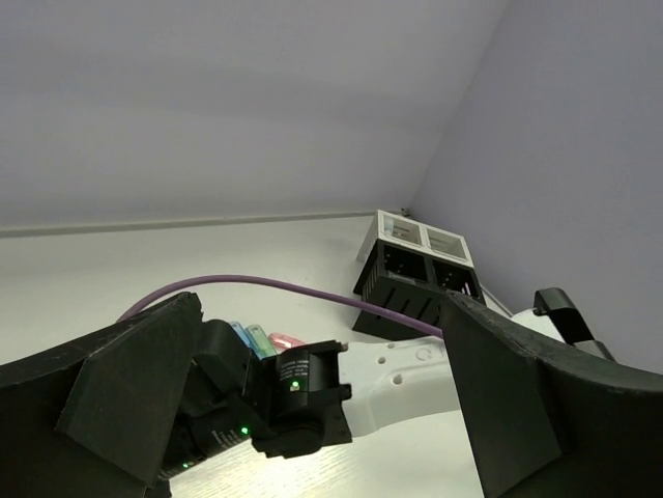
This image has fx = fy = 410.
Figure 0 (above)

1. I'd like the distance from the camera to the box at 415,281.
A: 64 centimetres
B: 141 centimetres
A
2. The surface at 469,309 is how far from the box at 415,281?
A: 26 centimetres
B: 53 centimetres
B
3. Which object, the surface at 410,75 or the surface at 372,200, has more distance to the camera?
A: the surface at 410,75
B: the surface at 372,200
B
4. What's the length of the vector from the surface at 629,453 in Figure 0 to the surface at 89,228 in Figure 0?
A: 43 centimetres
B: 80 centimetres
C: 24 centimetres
B
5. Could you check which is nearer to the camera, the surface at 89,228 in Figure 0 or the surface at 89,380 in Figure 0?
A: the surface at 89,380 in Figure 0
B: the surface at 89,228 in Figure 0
A
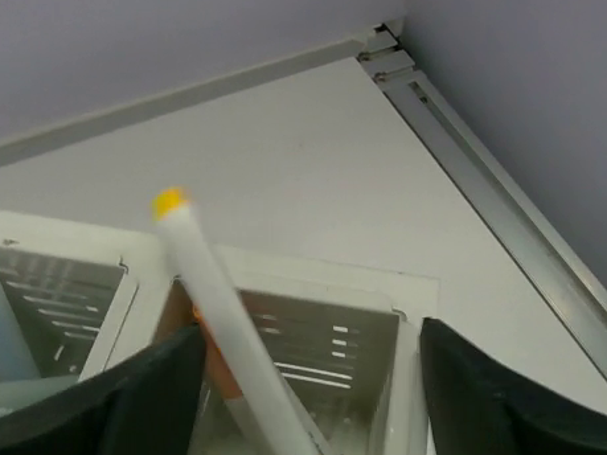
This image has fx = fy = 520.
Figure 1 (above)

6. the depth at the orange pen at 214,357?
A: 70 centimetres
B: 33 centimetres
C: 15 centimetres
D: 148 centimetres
C
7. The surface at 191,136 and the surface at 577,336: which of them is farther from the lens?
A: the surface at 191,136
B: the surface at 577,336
A
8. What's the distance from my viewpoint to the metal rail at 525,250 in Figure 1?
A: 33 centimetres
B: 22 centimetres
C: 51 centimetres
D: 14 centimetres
A
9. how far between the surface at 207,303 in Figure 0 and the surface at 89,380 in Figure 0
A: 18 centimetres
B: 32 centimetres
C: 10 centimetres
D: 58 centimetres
D
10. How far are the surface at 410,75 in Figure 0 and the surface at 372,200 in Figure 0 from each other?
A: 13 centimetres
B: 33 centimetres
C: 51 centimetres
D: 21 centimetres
B
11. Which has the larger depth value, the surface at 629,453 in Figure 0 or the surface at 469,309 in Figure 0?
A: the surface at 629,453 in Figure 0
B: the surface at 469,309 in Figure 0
B
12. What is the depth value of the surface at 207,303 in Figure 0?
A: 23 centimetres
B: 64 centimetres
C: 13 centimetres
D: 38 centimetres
B
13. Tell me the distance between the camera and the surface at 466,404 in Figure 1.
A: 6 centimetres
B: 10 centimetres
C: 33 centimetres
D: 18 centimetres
B
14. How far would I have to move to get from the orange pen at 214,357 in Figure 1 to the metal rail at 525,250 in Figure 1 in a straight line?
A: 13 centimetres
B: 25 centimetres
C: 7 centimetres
B
